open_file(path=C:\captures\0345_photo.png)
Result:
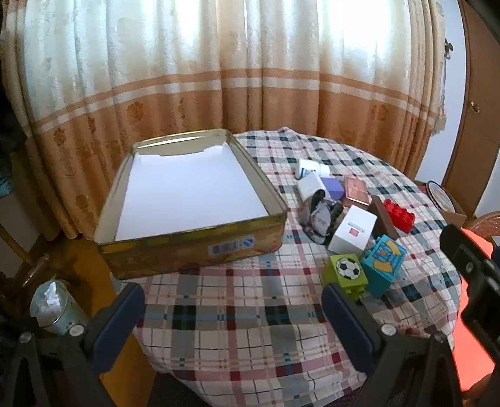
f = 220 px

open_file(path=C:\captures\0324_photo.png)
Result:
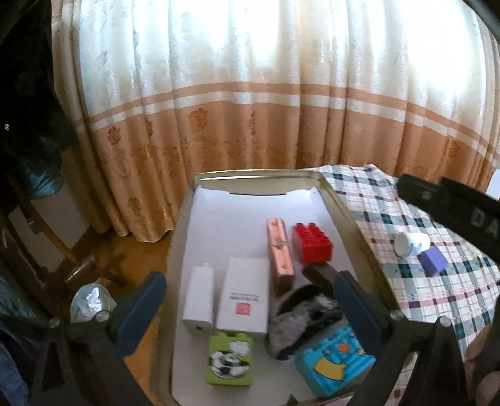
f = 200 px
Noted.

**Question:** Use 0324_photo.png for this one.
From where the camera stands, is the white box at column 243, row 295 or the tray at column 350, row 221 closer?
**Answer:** the white box

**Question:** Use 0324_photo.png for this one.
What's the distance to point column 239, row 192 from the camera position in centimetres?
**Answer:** 31.3 cm

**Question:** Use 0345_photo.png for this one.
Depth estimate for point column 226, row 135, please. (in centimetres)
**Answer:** 41.6 cm

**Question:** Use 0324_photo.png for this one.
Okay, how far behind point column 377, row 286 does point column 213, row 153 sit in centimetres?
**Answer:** 54.1 cm

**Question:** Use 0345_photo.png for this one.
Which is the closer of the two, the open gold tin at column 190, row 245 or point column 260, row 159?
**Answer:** the open gold tin at column 190, row 245

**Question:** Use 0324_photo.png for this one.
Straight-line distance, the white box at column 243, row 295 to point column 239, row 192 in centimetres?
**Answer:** 18.2 cm

